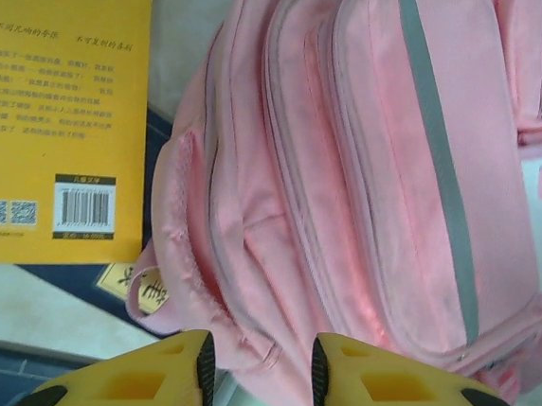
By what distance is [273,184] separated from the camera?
0.198 m

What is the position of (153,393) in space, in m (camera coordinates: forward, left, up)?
(0.071, 0.023, -0.037)

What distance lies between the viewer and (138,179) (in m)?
0.234

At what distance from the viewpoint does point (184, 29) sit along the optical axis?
0.265 meters

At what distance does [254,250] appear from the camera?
7.13 inches

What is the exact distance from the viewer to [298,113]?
0.644ft

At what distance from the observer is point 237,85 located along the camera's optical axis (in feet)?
0.641

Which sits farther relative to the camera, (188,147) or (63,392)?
(188,147)

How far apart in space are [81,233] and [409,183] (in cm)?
19.4

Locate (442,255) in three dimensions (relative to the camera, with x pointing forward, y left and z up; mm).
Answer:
(219, -100, -31)

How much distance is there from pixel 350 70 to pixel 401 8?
0.052 m

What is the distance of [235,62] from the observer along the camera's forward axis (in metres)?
0.196

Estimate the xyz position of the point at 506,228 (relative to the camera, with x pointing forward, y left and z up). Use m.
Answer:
(0.252, -0.158, -0.017)

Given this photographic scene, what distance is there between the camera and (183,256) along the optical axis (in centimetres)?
18.5

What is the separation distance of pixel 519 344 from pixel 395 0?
0.257m

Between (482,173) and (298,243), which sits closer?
(298,243)

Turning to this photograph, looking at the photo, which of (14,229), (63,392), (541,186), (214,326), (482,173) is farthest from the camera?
(541,186)

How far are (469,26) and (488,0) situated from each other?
0.031 m

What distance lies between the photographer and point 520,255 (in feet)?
0.848

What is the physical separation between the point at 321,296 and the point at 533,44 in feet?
0.765

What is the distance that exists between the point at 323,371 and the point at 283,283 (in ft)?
0.344

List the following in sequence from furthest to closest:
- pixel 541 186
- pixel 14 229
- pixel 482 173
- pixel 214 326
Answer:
pixel 541 186 > pixel 482 173 > pixel 14 229 > pixel 214 326
